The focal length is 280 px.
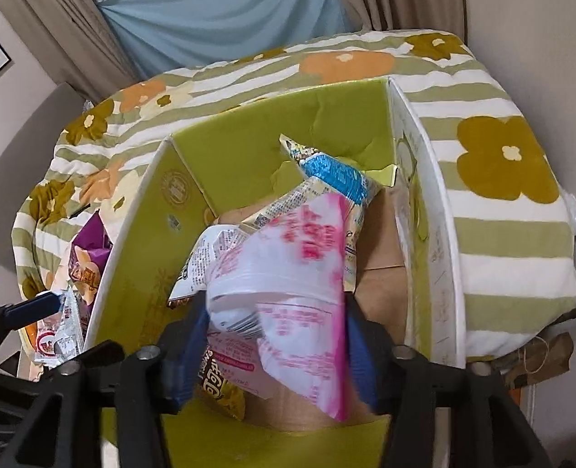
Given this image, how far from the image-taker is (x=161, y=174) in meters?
0.270

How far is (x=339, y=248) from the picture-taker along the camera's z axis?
4.49 inches

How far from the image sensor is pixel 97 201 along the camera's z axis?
880 millimetres

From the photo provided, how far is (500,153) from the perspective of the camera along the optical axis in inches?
18.04

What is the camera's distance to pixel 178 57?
1.292 m

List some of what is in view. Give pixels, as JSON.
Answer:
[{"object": "pink bag", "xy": [286, 277]}]

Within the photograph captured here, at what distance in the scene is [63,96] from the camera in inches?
44.03

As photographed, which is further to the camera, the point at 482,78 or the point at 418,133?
the point at 482,78

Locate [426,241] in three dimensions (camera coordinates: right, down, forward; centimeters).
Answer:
(9.2, 0.5, 17.1)

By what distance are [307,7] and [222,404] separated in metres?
1.517

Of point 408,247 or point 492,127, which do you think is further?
point 492,127

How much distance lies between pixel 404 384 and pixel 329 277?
0.052 m

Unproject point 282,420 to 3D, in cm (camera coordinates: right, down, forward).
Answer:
(-0.3, 16.6, 21.0)

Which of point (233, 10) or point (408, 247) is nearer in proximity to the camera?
point (408, 247)

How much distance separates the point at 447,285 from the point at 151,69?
1834 mm

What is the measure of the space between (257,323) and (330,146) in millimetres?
228

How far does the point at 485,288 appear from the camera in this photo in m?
0.381

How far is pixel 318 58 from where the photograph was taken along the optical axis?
0.780 metres
